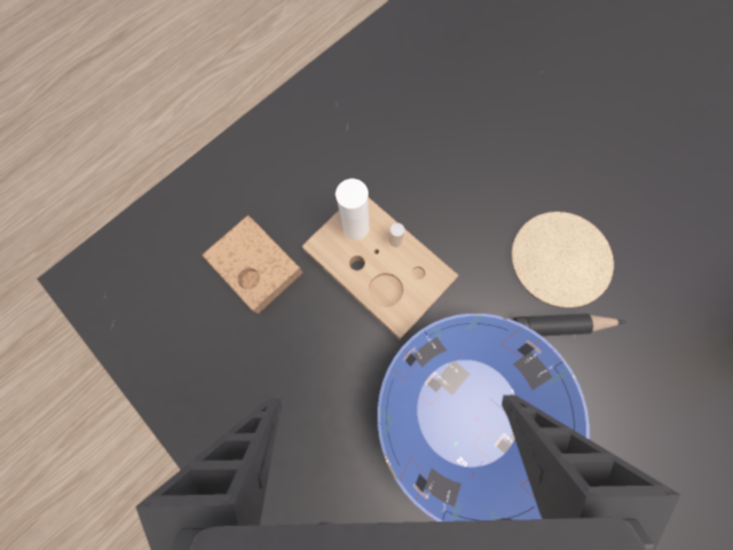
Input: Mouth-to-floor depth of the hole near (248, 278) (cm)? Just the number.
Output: 1.2
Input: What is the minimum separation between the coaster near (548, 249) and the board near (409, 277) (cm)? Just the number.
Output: 5.4
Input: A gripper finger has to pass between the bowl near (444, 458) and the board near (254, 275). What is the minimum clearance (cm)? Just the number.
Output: 11.6
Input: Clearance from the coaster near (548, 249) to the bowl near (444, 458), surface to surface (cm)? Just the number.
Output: 5.9
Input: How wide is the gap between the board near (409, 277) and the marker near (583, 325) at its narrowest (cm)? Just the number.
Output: 5.9
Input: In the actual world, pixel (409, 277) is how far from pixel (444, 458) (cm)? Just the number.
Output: 15.0
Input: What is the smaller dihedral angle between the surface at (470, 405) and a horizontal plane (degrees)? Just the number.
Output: 0
